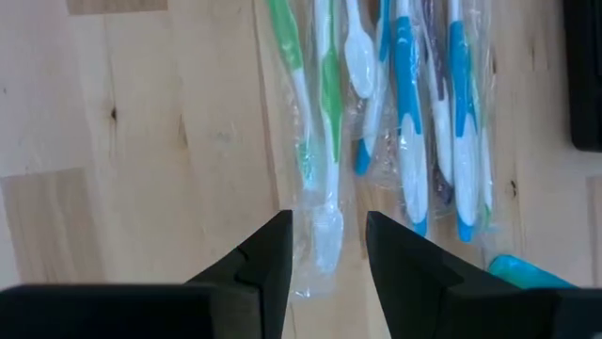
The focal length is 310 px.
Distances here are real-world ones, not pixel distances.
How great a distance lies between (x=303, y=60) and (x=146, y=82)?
81mm

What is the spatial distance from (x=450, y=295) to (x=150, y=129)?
0.494 feet

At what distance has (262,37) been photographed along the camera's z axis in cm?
16.0

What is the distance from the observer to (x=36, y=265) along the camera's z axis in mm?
152

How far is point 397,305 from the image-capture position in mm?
79

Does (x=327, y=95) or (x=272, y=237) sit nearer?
(x=272, y=237)

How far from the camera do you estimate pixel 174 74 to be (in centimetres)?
15.5

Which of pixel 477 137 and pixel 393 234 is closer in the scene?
pixel 393 234

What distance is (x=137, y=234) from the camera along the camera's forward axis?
0.158 meters

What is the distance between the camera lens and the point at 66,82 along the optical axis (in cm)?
14.8

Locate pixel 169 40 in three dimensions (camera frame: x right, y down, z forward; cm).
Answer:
(-6.6, -6.6, 15.4)

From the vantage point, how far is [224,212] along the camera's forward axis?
163 millimetres

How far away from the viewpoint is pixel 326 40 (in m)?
0.156

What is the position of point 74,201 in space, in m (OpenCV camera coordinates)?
(-0.114, 0.016, 0.152)

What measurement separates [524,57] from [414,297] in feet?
0.605

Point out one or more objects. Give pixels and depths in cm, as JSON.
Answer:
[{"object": "green toothbrush", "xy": [331, 104], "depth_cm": 15.7}]

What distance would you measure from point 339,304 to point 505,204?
11.9 cm

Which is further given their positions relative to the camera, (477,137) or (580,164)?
(580,164)
